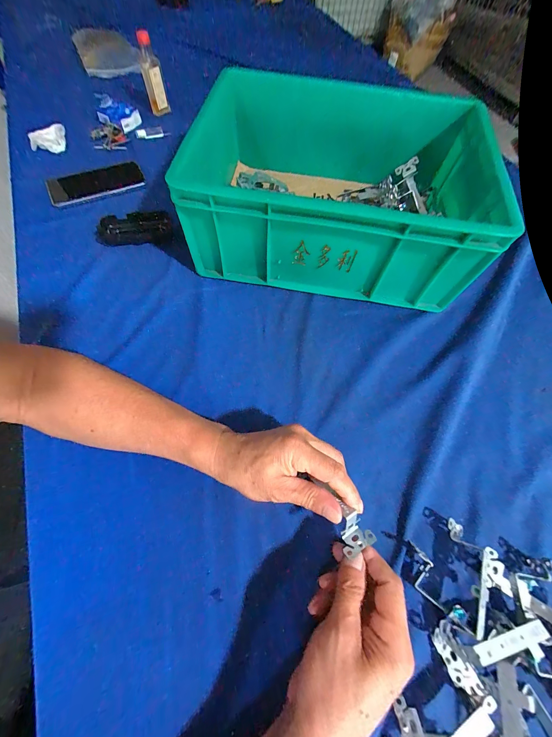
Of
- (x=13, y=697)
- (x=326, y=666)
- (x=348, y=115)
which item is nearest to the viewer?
(x=326, y=666)

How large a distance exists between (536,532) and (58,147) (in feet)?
3.092

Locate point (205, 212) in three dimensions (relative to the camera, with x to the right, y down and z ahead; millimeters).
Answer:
(-85, -186, 332)

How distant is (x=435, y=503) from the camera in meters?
0.310

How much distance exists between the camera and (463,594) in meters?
0.274

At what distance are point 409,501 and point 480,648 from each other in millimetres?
118

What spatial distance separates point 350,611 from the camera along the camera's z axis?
0.218 meters

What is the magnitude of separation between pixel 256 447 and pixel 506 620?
287mm

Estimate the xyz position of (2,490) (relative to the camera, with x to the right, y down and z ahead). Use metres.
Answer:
(-0.343, 0.153, 0.348)

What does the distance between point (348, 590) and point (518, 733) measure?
16.1 cm

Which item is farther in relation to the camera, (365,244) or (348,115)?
(348,115)

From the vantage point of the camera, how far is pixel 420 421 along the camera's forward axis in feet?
1.145

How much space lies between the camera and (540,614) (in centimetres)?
26.6

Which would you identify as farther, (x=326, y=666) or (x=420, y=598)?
(x=420, y=598)

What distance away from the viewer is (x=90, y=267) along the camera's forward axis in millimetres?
445

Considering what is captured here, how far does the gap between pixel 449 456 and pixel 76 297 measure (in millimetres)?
562

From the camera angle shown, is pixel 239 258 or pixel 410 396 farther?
pixel 239 258

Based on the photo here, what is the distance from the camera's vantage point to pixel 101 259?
1.476 feet

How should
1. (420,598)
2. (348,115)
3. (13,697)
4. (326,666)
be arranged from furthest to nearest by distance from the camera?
1. (348,115)
2. (13,697)
3. (420,598)
4. (326,666)

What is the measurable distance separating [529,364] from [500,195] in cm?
22.9

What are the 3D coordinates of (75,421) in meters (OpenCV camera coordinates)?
(-0.198, 0.052, 0.274)

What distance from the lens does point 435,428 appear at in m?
0.345

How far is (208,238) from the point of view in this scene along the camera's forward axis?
0.375 metres
